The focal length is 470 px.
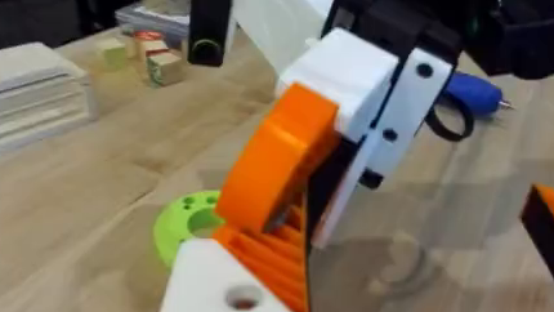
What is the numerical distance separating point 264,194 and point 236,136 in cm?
38.0

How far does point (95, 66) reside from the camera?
0.64 m

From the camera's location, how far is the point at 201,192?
0.41 metres

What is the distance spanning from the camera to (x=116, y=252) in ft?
1.23

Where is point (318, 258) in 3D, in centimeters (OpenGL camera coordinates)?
(3.5, -8.4, -38.0)

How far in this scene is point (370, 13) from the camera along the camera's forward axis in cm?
20.6

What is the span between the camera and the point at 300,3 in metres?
0.25

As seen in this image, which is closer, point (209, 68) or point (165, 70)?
point (165, 70)

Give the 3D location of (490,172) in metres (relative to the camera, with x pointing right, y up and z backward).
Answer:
(0.232, -0.017, -0.497)

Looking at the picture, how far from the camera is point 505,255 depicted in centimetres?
39.3

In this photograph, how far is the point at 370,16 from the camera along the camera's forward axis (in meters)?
0.21

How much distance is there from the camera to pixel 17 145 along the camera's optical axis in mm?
480

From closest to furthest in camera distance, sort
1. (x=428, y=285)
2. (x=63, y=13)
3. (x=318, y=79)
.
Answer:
1. (x=318, y=79)
2. (x=428, y=285)
3. (x=63, y=13)

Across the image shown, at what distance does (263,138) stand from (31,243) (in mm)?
304

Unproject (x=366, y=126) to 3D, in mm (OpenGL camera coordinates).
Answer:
(41, 13, -215)

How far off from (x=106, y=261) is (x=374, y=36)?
27.1 centimetres

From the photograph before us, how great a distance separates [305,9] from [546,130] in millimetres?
464

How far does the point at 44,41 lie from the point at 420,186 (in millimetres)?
2831

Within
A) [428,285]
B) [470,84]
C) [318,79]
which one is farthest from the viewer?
[470,84]

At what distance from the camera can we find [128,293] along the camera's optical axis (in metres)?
0.34

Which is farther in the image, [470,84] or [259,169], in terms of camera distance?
[470,84]

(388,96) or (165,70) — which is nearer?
(388,96)

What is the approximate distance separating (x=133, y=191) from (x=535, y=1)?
0.35 m
